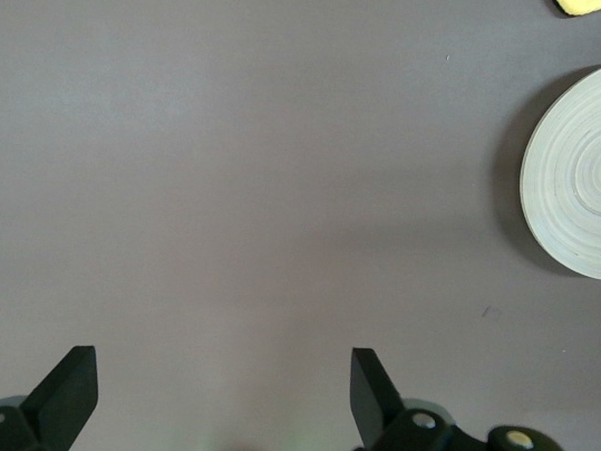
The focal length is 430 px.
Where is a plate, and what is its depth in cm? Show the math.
Pixel: (571, 189)
Edges: (561, 94), (561, 264)
Size in pixels = 264 - 94 = 170 px
True size ~ 23.5 cm
Distance from the camera = focal length * true size / size in pixels = 430 * 23.5 / 170 = 59.4 cm
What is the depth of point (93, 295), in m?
0.665
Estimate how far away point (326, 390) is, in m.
0.682
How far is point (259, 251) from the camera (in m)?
0.642
